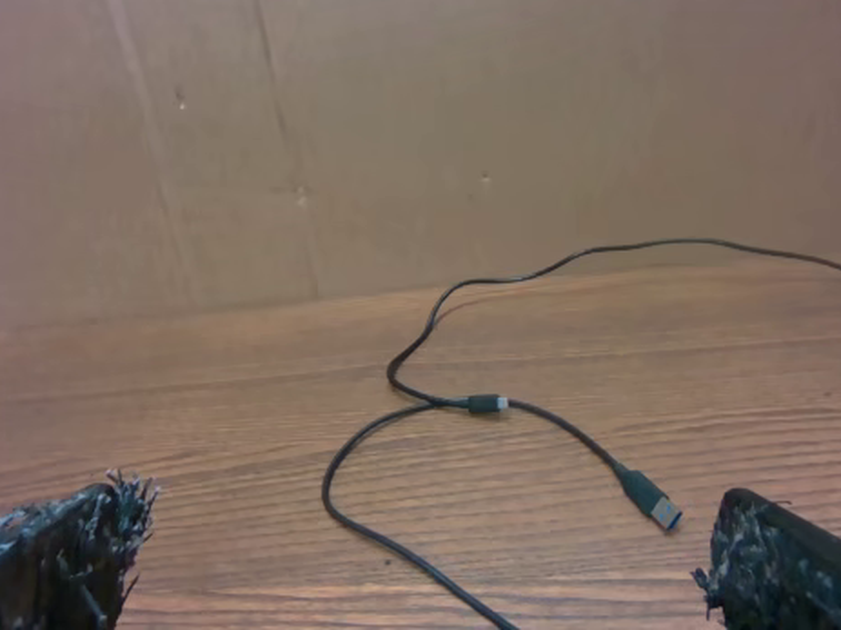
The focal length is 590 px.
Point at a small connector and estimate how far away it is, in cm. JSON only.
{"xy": [645, 494], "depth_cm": 32.9}
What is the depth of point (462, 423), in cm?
41.9
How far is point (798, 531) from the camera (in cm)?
7.7
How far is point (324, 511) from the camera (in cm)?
35.9
